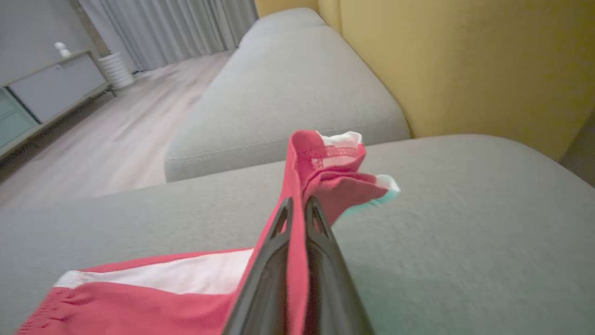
Depth difference? the spot at (x=149, y=109) vs. the garment at (x=326, y=163). (Unit: meters) Digits only.
1.784
The spot at (x=155, y=44) or the spot at (x=520, y=32), farther from camera?
spot at (x=155, y=44)
Please compare the spot at (x=254, y=138) and the spot at (x=431, y=253) and say which is nearer to the camera.
spot at (x=431, y=253)
What is the distance between the camera and the spot at (x=128, y=168)? (Unit: meters) Digits only.
1.229
